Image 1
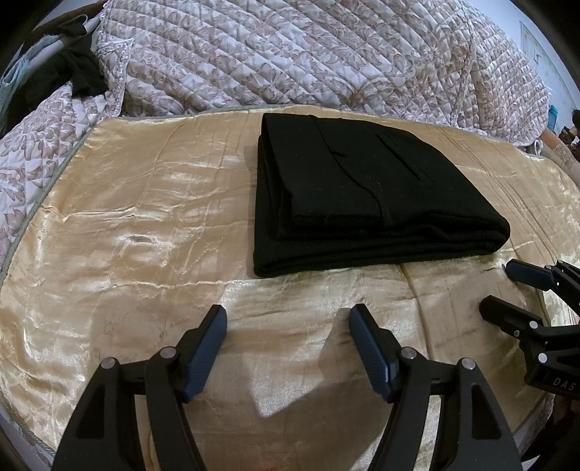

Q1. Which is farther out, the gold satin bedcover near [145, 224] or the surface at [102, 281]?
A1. The gold satin bedcover near [145, 224].

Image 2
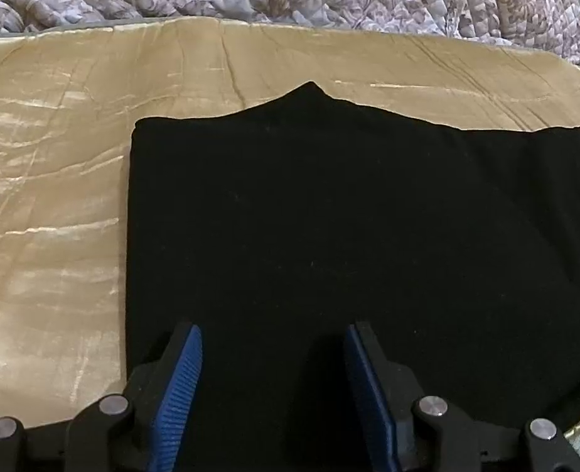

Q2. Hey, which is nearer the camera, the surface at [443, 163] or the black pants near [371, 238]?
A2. The black pants near [371, 238] are closer.

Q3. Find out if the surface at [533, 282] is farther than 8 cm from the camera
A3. Yes

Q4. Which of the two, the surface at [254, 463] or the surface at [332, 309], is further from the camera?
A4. The surface at [332, 309] is farther.

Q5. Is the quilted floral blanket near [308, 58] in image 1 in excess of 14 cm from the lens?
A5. Yes

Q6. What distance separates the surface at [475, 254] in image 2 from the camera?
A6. Its depth is about 16.5 cm.

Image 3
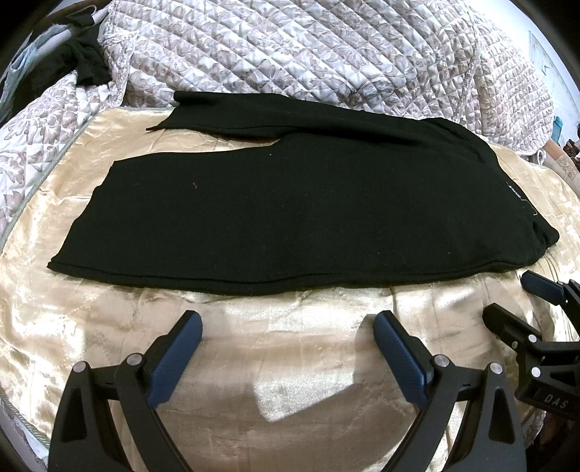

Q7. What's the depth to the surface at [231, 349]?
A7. Roughly 9.8 cm from the viewpoint.

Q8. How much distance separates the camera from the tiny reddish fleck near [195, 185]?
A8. It's about 17.9 cm away.

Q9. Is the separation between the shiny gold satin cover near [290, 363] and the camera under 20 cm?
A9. Yes

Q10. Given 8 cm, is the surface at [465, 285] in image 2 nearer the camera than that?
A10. No

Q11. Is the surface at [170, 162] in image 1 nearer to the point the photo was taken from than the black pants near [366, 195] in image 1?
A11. No

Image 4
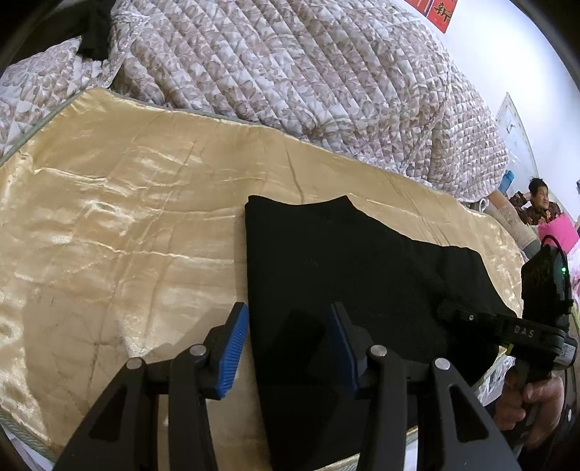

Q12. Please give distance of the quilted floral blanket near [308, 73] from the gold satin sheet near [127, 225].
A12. Somewhere around 44.6 cm.

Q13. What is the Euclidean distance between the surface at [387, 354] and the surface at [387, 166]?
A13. It's about 59.8 cm.

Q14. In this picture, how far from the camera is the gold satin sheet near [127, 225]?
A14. Roughly 14.8 cm from the viewpoint.

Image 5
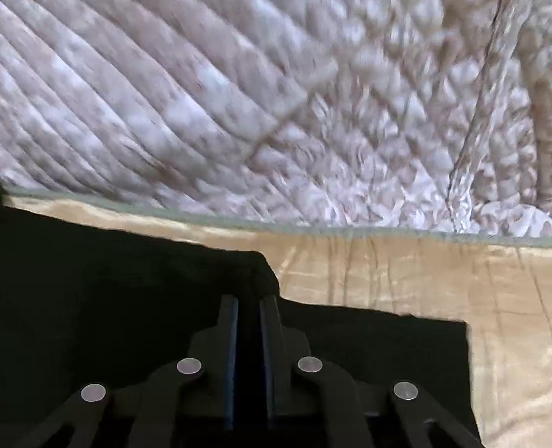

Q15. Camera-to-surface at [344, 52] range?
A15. Approximately 19.9 cm.

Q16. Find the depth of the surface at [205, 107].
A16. Roughly 24.1 cm from the viewpoint.

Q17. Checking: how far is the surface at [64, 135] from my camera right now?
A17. It's roughly 27.5 cm from the lens.

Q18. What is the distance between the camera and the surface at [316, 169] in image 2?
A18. 18.6 cm, roughly.

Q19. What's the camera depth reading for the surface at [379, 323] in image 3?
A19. Estimated at 9.8 cm.

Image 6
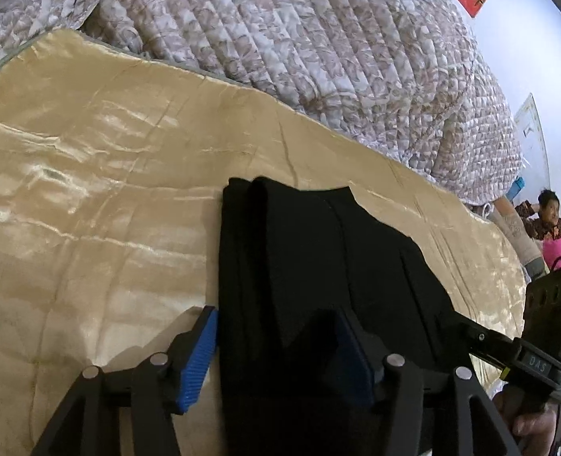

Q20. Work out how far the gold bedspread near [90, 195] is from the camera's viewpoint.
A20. Roughly 12.5 cm from the viewpoint.

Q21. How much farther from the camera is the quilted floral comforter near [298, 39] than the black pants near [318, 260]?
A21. About 19.2 cm.

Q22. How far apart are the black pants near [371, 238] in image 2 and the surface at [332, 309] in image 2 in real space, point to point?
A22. approx 4.0 cm

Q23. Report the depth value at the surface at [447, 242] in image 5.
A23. I'd estimate 23.8 cm.

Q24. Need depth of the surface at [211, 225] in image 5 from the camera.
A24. 26.8 cm, roughly.

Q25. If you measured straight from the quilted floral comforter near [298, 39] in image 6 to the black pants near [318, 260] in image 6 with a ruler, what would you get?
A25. I get 40.5 cm.

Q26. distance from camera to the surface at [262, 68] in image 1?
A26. Its depth is about 29.9 cm.

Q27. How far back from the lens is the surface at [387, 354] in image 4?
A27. Looks like 7.1 cm.

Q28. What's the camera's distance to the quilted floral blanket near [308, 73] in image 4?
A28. The depth is 36.0 cm.

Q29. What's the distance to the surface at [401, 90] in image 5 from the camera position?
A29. Close to 23.0 cm.

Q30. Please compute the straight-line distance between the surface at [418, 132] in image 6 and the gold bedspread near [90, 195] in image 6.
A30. Roughly 63.5 cm.

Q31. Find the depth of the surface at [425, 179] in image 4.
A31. Looks like 59.6 cm.

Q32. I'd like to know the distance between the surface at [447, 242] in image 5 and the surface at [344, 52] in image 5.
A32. It's about 17.5 cm.

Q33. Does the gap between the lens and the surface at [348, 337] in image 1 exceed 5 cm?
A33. Yes

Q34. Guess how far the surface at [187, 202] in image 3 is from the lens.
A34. 16.3 cm, roughly.

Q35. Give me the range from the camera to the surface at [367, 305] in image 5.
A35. Estimated at 20.6 cm.

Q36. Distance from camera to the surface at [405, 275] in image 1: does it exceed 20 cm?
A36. No

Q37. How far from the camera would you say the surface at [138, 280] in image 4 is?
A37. Maybe 12.1 cm.

